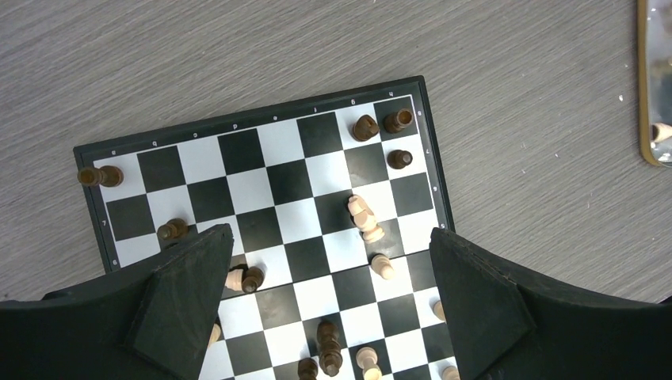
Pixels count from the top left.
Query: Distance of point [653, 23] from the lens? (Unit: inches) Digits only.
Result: 12.2
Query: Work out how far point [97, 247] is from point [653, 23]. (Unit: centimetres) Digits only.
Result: 52.6
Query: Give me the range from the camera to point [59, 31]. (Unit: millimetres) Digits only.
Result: 271
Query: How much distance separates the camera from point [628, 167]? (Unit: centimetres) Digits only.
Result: 31.4
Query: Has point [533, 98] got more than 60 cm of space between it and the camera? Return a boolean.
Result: false
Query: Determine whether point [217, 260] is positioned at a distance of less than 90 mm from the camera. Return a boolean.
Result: false
